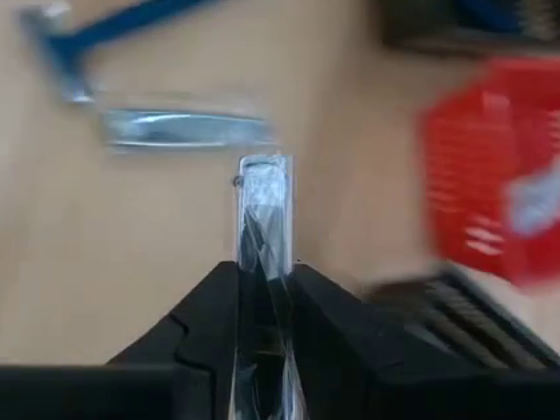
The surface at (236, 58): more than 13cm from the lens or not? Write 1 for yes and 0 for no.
1
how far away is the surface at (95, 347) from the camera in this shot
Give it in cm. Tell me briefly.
Seen from the camera, the surface at (95, 347) lies at a depth of 16.8cm.
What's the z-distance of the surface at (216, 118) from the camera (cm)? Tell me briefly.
In camera coordinates, the surface at (216, 118) has a depth of 19.6cm.
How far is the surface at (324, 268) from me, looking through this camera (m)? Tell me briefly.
From the lens, the surface at (324, 268) is about 0.226m away.
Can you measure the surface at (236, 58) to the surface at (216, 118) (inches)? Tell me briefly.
The surface at (216, 118) lies at a distance from the surface at (236, 58) of about 1.3in.
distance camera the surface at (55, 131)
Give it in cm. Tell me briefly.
From where the picture was taken, the surface at (55, 131) is about 16.4cm away.
